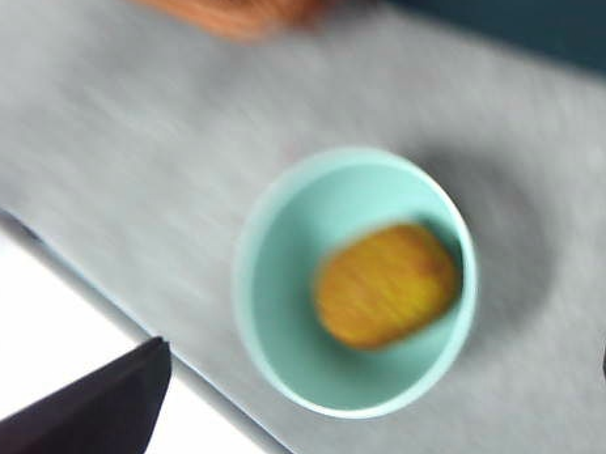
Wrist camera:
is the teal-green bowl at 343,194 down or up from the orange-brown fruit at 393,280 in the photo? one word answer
up
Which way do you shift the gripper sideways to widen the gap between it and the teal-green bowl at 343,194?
right
